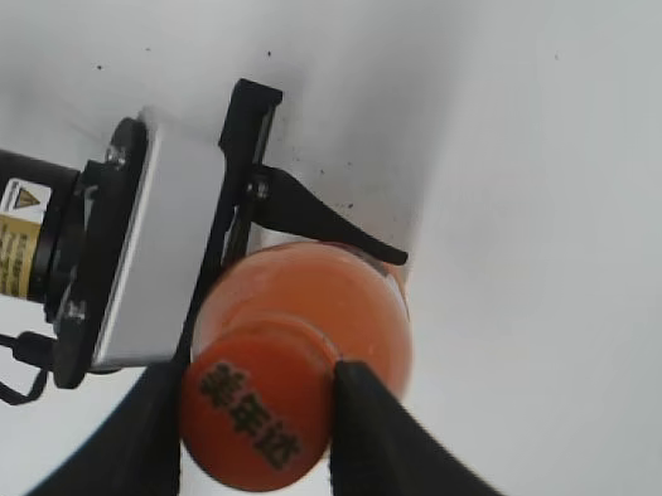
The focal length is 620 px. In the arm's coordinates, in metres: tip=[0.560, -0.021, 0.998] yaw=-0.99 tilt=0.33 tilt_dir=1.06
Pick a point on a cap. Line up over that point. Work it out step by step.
Cap: pixel (256, 418)
Going straight down, the gripper lands at: (259, 409)
Offset right in the picture ≈ 0.002 m
Offset up in the picture ≈ 0.003 m
Picture right, in the arm's axes = (cos(yaw), sin(yaw)) = (cos(-0.99), sin(-0.99)) = (0.549, -0.836)
Picture up, in the arm's axes = (-sin(yaw), cos(yaw)) = (0.836, 0.549)
Move = offset right · picture right + offset up · picture up = 0.002 · (0.549, -0.836) + 0.003 · (0.836, 0.549) = (0.004, 0.000) m
Target = tip + move = (0.560, -0.021) + (0.004, 0.000) = (0.564, -0.021) m
Distance to move = √(0.004² + 0.000²) = 0.004 m
Already lined up (within 0.02 m)? 0.004 < 0.02, so yes
